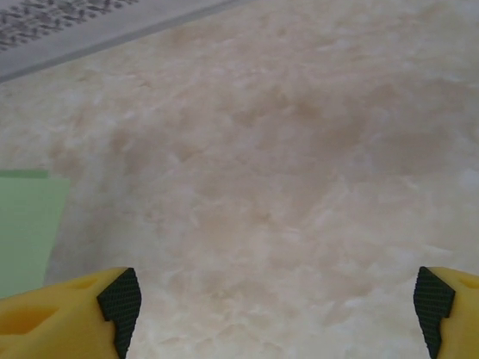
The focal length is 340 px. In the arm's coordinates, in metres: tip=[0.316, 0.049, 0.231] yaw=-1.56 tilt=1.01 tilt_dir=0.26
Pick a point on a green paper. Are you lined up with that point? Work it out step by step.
Green paper: at (31, 201)
Spot straight below the gripper: (376, 323)
Error right in the picture ≈ -0.243 m
Error up in the picture ≈ 0.087 m
Picture right, in the arm's axes = (cos(yaw), sin(yaw)) = (cos(-1.56), sin(-1.56)) = (0.011, -1.000)
Picture up, in the arm's axes = (-sin(yaw), cos(yaw)) = (1.000, 0.011)
Move = error right · picture right + error up · picture up = -0.243 · (0.011, -1.000) + 0.087 · (1.000, 0.011) = (0.084, 0.244) m
Target = tip + move = (0.316, 0.049) + (0.084, 0.244) = (0.400, 0.293) m
Distance to move = √(0.084² + 0.244²) = 0.258 m
Lined up (within 0.02 m)? 0.258 ≥ 0.02, so no
